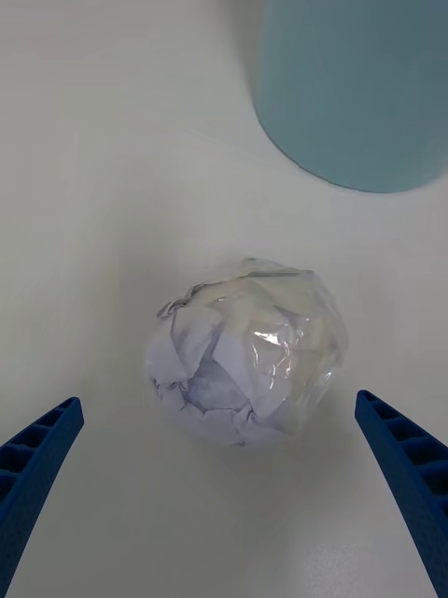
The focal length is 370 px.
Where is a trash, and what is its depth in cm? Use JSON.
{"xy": [247, 349], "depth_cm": 11.9}
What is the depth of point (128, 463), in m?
0.156
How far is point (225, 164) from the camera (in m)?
0.233
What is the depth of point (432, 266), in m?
0.212
